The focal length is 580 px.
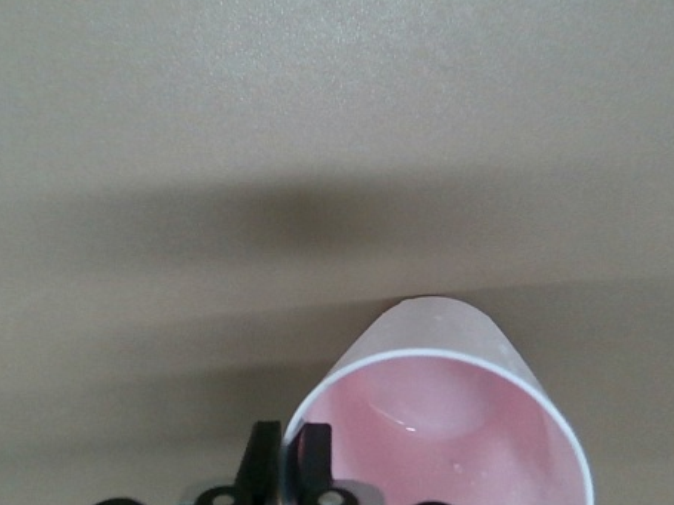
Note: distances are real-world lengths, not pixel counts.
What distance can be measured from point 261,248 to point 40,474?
0.433 feet

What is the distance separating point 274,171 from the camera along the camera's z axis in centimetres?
20.3

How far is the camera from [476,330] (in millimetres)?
177

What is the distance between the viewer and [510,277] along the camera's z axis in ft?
0.70

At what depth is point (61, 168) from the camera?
201 millimetres

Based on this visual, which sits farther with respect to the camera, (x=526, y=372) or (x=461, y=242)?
(x=461, y=242)

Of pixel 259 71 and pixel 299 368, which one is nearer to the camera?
pixel 259 71

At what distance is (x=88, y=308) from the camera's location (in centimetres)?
21.4

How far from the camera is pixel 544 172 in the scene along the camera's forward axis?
206 millimetres

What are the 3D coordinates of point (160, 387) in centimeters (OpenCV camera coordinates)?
(-6.9, 5.2, 22.2)

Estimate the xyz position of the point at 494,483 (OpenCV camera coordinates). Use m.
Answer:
(0.051, 0.075, 0.187)

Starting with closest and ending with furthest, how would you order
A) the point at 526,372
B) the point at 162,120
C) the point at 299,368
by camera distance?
the point at 526,372, the point at 162,120, the point at 299,368

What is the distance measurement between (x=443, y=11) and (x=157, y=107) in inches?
4.05

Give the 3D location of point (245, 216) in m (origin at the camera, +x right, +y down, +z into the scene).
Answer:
(-0.033, -0.013, 0.207)

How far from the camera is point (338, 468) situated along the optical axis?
18.8cm

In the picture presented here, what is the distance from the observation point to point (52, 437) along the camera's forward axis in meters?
0.23

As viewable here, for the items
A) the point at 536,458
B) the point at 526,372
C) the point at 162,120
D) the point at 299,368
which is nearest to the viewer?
the point at 526,372

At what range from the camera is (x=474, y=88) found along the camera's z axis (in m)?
0.20

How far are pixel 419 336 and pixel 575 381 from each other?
0.10 metres

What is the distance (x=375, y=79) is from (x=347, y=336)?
95mm

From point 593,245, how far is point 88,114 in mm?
187

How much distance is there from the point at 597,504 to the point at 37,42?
0.911 feet

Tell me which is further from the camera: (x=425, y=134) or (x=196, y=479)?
(x=196, y=479)
